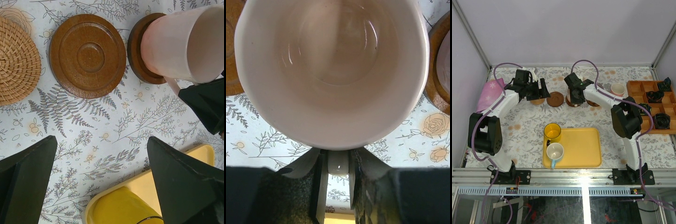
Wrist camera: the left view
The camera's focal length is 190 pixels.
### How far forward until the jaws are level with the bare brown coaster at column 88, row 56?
approximately 14.0 centimetres

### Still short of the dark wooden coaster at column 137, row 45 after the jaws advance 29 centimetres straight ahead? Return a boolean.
false

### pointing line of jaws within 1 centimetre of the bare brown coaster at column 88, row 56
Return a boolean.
false

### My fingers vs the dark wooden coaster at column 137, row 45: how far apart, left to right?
5.2 centimetres to the right

